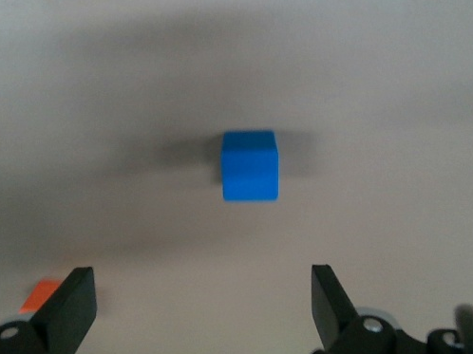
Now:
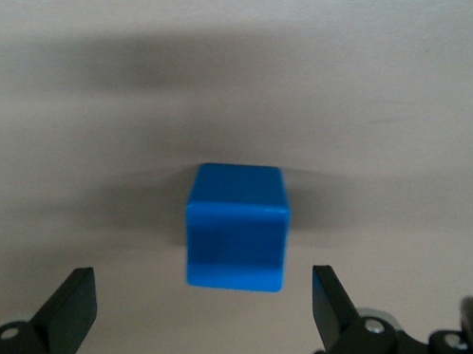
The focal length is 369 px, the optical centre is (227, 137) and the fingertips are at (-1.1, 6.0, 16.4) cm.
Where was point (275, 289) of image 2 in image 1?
[273, 193]
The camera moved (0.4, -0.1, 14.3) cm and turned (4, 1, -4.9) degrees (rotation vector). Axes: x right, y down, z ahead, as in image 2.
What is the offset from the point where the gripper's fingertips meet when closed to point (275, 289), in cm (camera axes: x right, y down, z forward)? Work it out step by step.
Same point in image 1: (273, 193)
Lens distortion: small
Without the rotation = (273, 193) rotated by (-4, -1, 4.9) degrees = (261, 223)
Disparity in y = 223 − 289 = -66 px
Pixels from centre = 223 − 137 = 86 px
Depth = (focal length × move down − pixels from centre × move ahead) ÷ disparity = (369 × (-0.1) − 86 × 14.3) ÷ (-66) = (-36.9 − 1229.8) ÷ (-66) = -1266.7 ÷ (-66) = 19.2 cm
Right of the camera = (x − centre x) × depth ÷ focal length = (275 − 227) × 19.2 ÷ 369 = 2.5 cm
Down from the camera = (y − centre y) × depth ÷ focal length = (289 − 137) × 19.2 ÷ 369 = 7.9 cm
Offset = (right, down, depth) − fingertips = (2.5, 7.9, 19.2) − (-1.1, 6.0, 16.4) = (3.6, 1.9, 2.8) cm
Is that point where the fingertips would close? no
